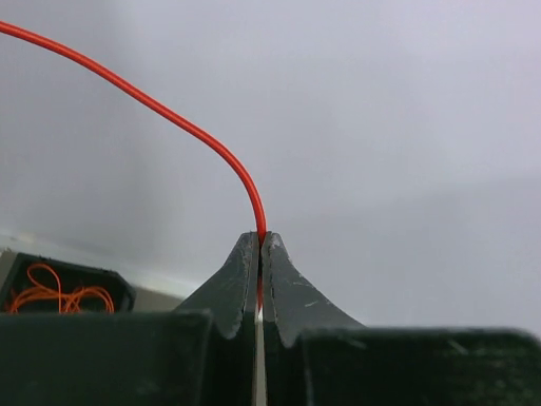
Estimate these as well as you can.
I'd like the distance from the camera to the surface at (465, 119).
Answer:
49.6 cm
distance from camera to the surface at (501, 382)?
Answer:
3.1 cm
Work out how far the surface at (7, 302) is from the camera's viewpoint.
Answer:
56.9 cm
What's the length of the vector from the surface at (444, 233) to the surface at (10, 66)?
Answer:
63.1 cm
How far does the camera sit from the surface at (228, 140)?
Answer:
52.8 cm
camera to the surface at (330, 182) distance pls
Answer:
57.2 cm
